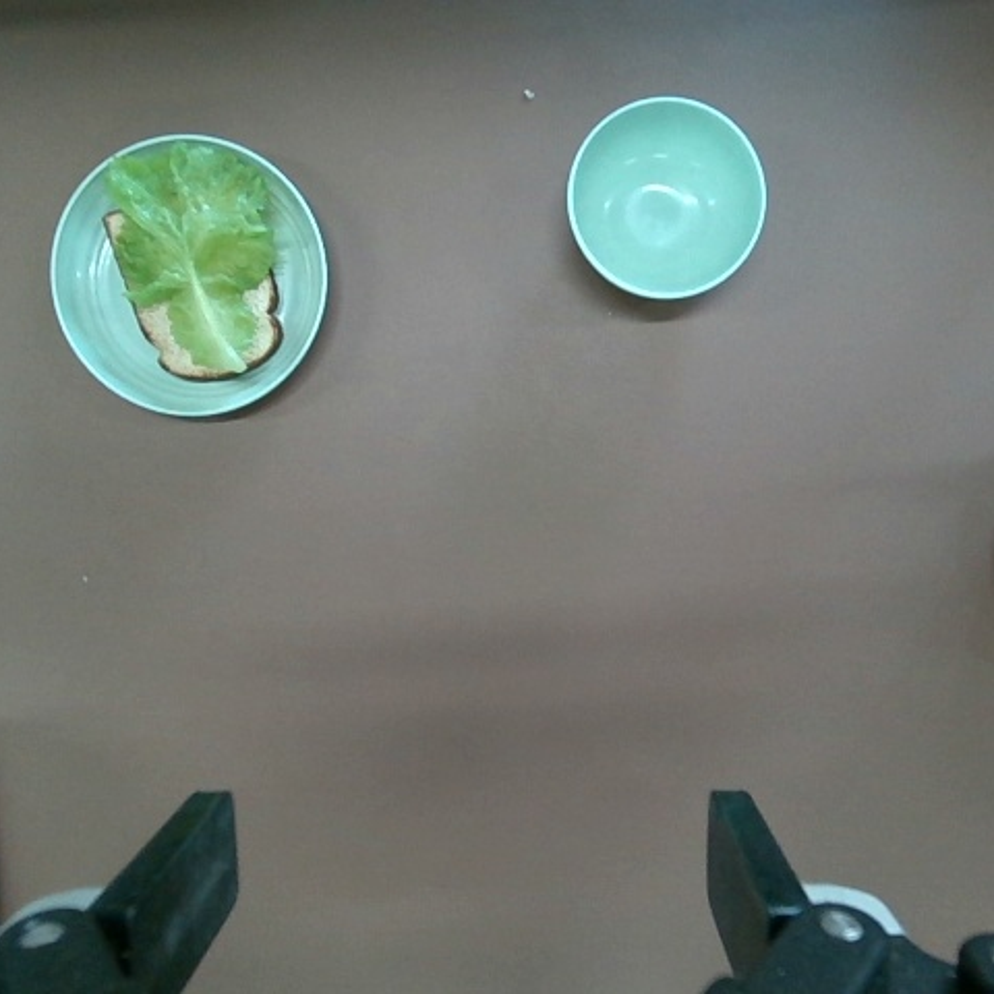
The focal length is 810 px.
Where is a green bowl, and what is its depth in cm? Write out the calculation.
Pixel: (667, 185)
Edge pixels: (666, 98), (666, 299)
Span in pixels = 299 − 98 = 201 px
Real span ≈ 13.7 cm
Depth = focal length × real span ÷ span in pixels = 810 × 13.7 ÷ 201 = 55.2 cm
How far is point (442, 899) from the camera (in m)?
0.630
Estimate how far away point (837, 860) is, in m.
0.625
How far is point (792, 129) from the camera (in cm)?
58.9
